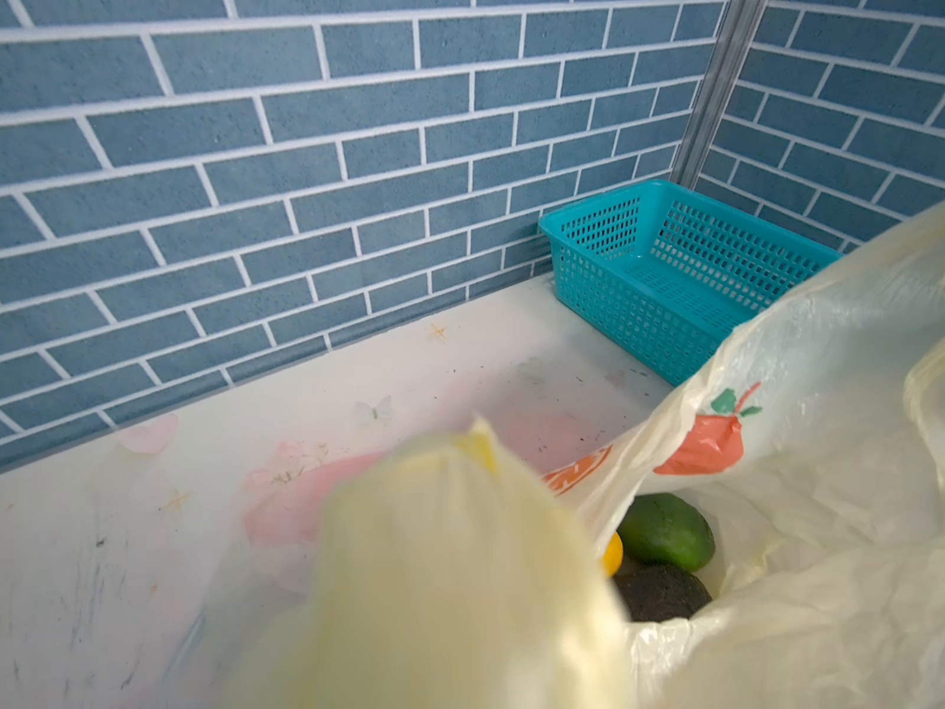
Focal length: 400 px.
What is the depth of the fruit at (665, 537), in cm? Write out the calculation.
True size: about 5.0 cm
Edges: (661, 562), (674, 496)
Size in pixels = sqrt((674 - 661)^2 + (562 - 496)^2) = 67 px
Depth = focal length * true size / size in pixels = 400 * 5.0 / 67 = 29.9 cm
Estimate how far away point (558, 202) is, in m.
0.609
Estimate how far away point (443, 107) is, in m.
0.431
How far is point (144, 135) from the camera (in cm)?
31.9
